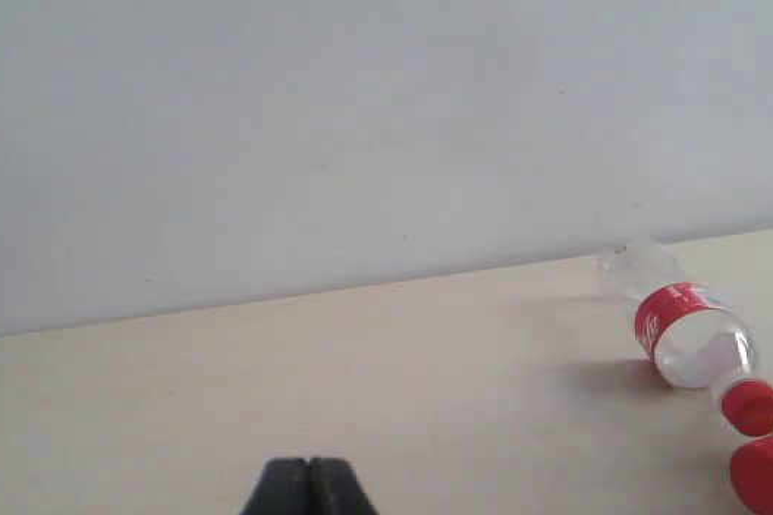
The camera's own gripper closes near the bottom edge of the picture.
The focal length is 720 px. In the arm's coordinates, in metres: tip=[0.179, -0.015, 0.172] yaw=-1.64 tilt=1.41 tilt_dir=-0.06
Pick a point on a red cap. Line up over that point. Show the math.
Red cap: pixel (754, 462)
Where the gripper would land: below the image
Offset right in the image ≈ 0.216 m
Offset up in the image ≈ 0.203 m
Image right, in the arm's axes = (cos(yaw), sin(yaw)) = (cos(-1.64), sin(-1.64)) = (-0.069, -0.998)
Image up, in the arm's axes = (-sin(yaw), cos(yaw)) = (0.998, -0.069)
Move = offset right × image right + offset up × image up = 0.216 × (-0.069, -0.998) + 0.203 × (0.998, -0.069) = (0.188, -0.230) m
Target = tip + move = (0.179, -0.015) + (0.188, -0.230) = (0.367, -0.245) m
Distance to move = √(0.188² + (-0.230)²) = 0.297 m
Lined up already (within 0.02 m)? 0.297 ≥ 0.02, so no
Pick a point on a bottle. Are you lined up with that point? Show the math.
Bottle: pixel (698, 344)
Where the gripper would land: below the image
Offset right in the image ≈ 0.242 m
Offset up in the image ≈ 0.318 m
Image right, in the arm's axes = (cos(yaw), sin(yaw)) = (cos(-1.64), sin(-1.64)) = (-0.069, -0.998)
Image up, in the arm's axes = (-sin(yaw), cos(yaw)) = (0.998, -0.069)
Move = offset right × image right + offset up × image up = 0.242 × (-0.069, -0.998) + 0.318 × (0.998, -0.069) = (0.301, -0.263) m
Target = tip + move = (0.179, -0.015) + (0.301, -0.263) = (0.480, -0.278) m
Distance to move = √(0.301² + (-0.263)²) = 0.400 m
Lined up (within 0.02 m)? 0.400 ≥ 0.02, so no
